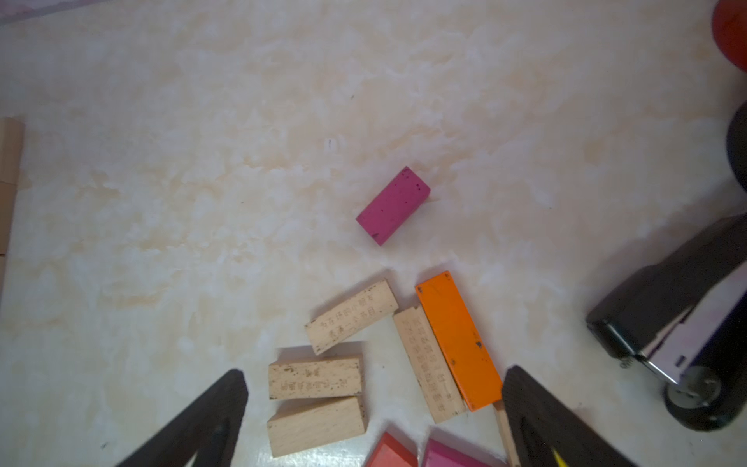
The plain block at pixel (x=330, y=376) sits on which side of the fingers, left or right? Left.
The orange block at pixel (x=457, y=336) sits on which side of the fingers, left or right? Right.
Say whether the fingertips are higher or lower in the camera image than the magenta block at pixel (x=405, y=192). Lower.
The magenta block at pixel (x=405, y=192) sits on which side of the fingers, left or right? Right.
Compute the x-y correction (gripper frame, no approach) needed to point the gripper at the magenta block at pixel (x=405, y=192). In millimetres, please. 27 mm to the right; 21 mm up.
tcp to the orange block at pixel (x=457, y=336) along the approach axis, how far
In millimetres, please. ~79 mm.
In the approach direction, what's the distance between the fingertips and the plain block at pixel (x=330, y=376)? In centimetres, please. ~7.3 cm.
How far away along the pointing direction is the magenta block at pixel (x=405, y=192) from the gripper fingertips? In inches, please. ~5.7 in.
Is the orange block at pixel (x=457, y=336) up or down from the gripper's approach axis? Down.
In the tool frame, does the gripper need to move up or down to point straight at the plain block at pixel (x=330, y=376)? Down.
